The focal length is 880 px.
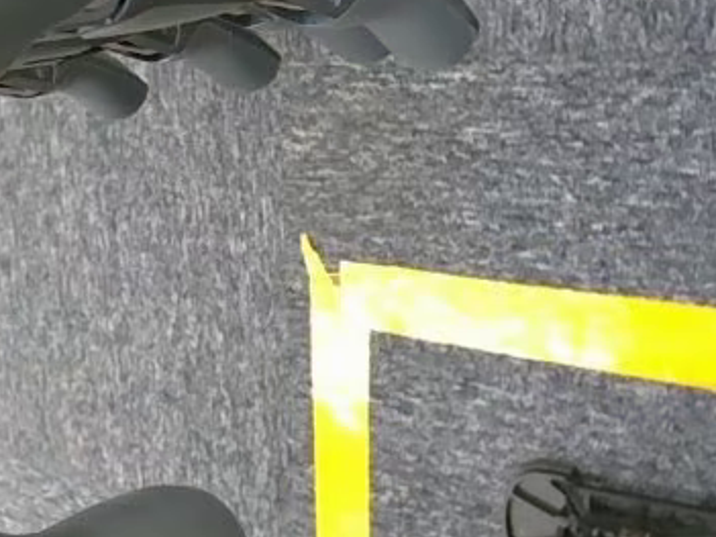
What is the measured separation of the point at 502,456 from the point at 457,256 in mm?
179

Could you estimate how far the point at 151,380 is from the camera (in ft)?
3.28

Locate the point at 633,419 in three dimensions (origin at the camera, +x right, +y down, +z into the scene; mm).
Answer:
(211, 118, 718)

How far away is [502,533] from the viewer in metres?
0.80

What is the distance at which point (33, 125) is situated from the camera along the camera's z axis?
3.318 feet

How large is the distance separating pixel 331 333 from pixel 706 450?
334 mm

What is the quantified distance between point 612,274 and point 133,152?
1.682ft

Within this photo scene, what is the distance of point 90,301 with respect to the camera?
3.373 ft

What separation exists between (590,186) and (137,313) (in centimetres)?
53.2

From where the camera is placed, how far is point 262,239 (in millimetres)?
869

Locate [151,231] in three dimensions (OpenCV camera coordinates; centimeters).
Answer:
(-22.8, -4.0, 94.7)

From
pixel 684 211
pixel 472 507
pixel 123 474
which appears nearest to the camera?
pixel 684 211

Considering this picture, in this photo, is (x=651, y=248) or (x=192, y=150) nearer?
(x=651, y=248)

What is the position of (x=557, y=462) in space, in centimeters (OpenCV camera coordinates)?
(16.3, 16.2, 76.0)

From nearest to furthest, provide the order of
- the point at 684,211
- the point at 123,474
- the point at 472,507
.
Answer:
the point at 684,211 < the point at 472,507 < the point at 123,474

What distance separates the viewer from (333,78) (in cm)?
78.6

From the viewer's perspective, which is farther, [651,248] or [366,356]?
[366,356]

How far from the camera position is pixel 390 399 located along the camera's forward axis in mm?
832

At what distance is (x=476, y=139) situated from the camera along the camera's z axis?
0.73 metres

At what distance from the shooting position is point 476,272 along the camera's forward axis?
0.76m

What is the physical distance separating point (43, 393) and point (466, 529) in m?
0.59

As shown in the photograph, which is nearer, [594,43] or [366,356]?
[594,43]

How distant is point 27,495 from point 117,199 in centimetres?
49.6
